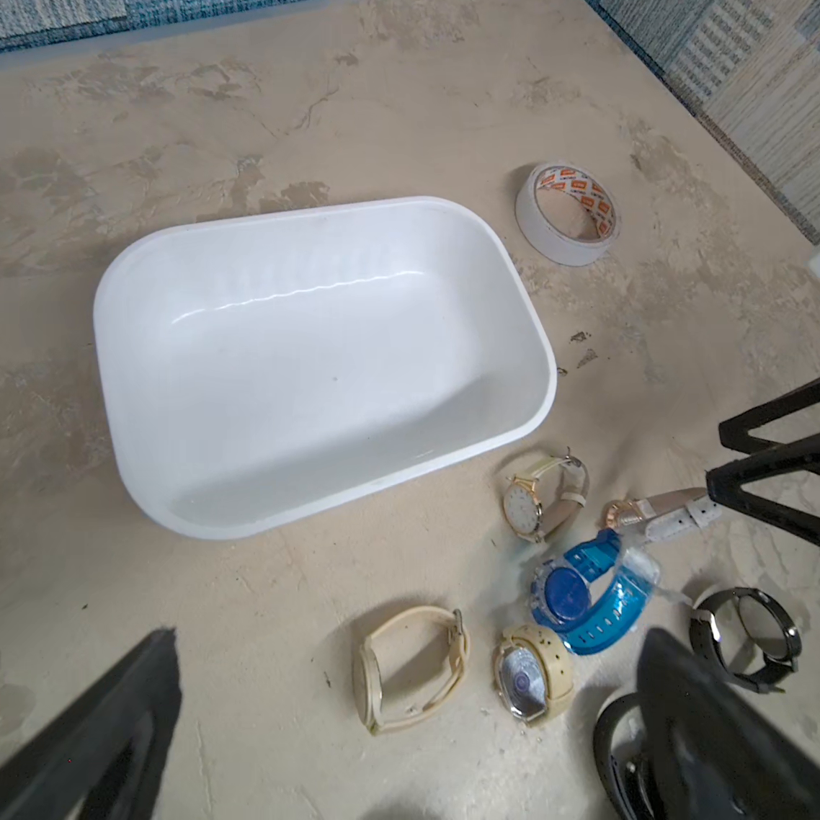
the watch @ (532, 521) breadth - 4.4 cm
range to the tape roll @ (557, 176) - 43.5 cm
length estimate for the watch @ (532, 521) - 6.6 cm
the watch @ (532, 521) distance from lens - 30.0 cm
